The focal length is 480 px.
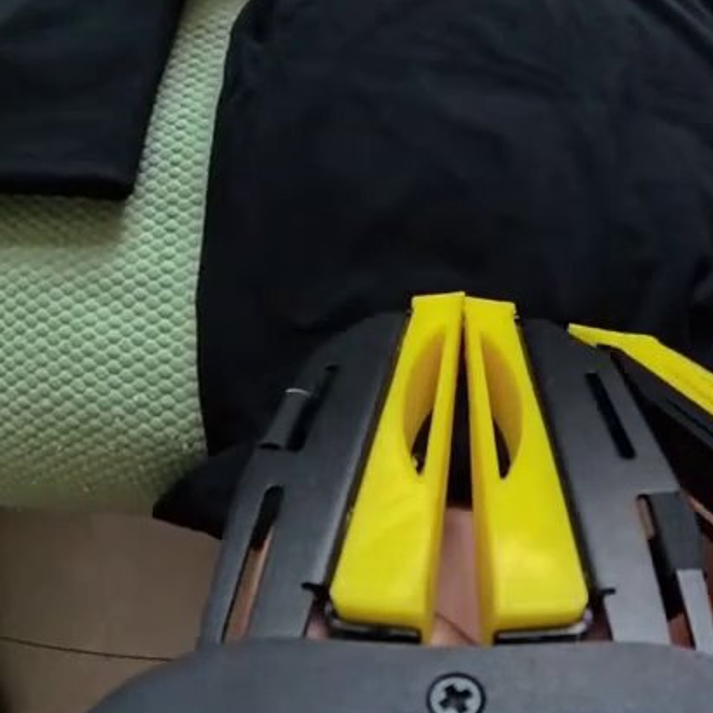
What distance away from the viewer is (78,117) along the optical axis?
0.258 metres

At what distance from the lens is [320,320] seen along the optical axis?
0.277 metres

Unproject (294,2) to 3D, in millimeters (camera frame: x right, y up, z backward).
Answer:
(-59, 257, -303)

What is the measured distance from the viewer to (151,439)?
0.283 meters

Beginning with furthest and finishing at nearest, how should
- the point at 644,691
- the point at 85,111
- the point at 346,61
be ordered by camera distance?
1. the point at 346,61
2. the point at 85,111
3. the point at 644,691

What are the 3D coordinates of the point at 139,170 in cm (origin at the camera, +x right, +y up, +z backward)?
(-14.6, 11.6, -29.2)

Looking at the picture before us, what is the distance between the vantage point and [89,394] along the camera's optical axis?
27.5 centimetres

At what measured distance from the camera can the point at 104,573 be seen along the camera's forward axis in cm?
74.4

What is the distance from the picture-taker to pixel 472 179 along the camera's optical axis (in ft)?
0.948

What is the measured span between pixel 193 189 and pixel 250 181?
4.0 centimetres

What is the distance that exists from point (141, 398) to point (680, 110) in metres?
0.466

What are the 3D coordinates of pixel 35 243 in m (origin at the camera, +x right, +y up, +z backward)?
(-0.208, 0.066, -0.274)

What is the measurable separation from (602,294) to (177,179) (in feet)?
0.921

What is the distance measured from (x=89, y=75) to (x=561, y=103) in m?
0.331

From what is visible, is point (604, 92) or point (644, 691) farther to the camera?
point (604, 92)

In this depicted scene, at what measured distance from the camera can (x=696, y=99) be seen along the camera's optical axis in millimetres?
321

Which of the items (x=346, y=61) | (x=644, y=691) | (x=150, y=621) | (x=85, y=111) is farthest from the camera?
(x=150, y=621)

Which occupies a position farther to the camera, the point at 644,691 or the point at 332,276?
the point at 332,276

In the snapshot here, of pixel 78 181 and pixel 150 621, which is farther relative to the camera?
pixel 150 621

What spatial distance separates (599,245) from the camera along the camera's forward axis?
0.282 m

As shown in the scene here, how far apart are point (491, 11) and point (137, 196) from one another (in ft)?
0.998

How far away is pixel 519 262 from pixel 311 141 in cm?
15.2

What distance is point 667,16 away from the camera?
33.6 cm
